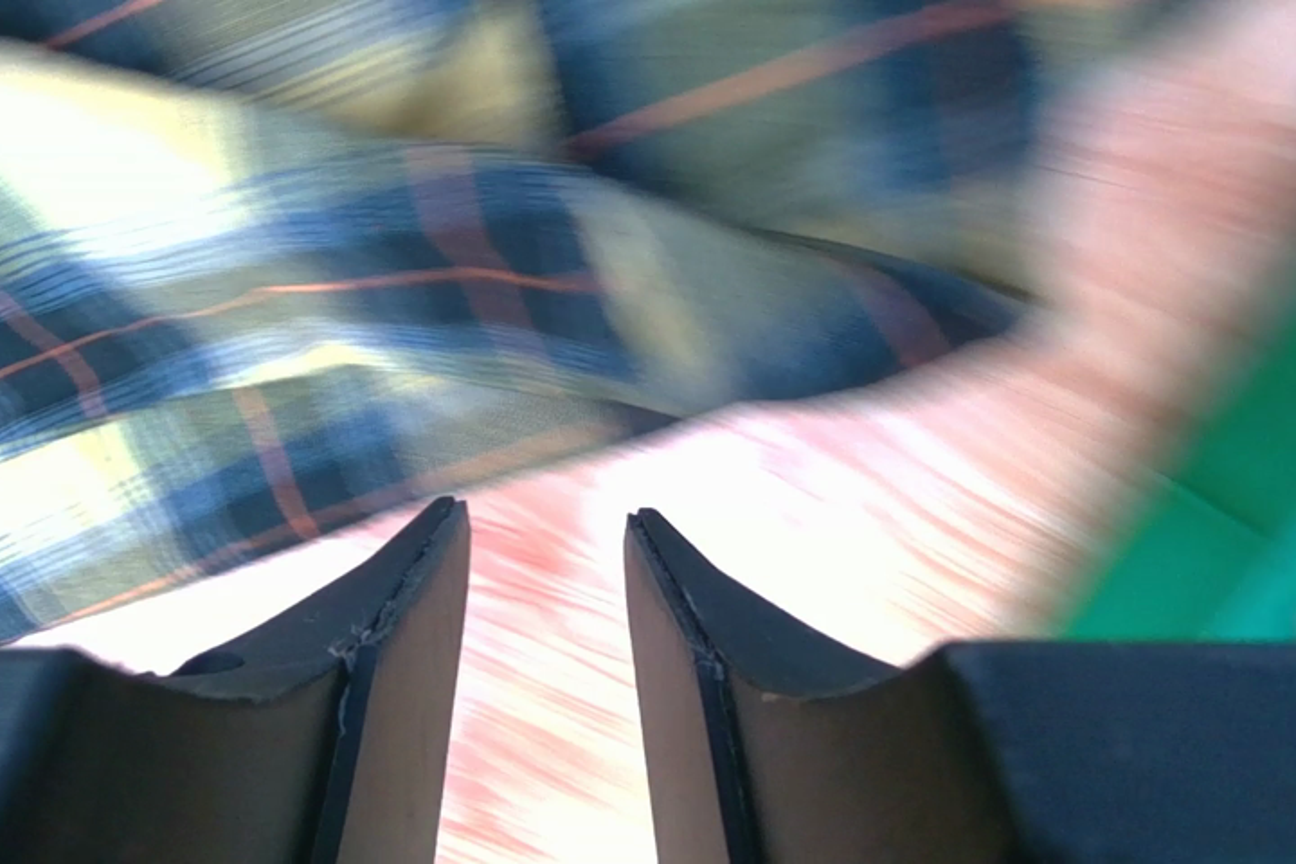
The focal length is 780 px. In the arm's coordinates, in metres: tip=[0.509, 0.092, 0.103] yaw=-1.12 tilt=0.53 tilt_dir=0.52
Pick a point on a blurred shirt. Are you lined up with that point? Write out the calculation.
Blurred shirt: pixel (242, 270)
Going straight down, the gripper lands at: (558, 392)
Offset right in the picture ≈ -0.081 m
Offset up in the picture ≈ 0.037 m
Picture right, in the arm's axes = (cos(yaw), sin(yaw)) = (cos(-1.12), sin(-1.12)) = (0.436, -0.900)
Picture up, in the arm's axes = (-sin(yaw), cos(yaw)) = (0.900, 0.436)
Move = offset right × picture right + offset up × picture up = -0.081 × (0.436, -0.900) + 0.037 × (0.900, 0.436) = (-0.002, 0.089) m
Target = tip + move = (0.509, 0.092) + (-0.002, 0.089) = (0.507, 0.181) m
Distance to move = √((-0.002)² + 0.089²) = 0.089 m
Lined up (within 0.02 m)? 0.089 ≥ 0.02, so no
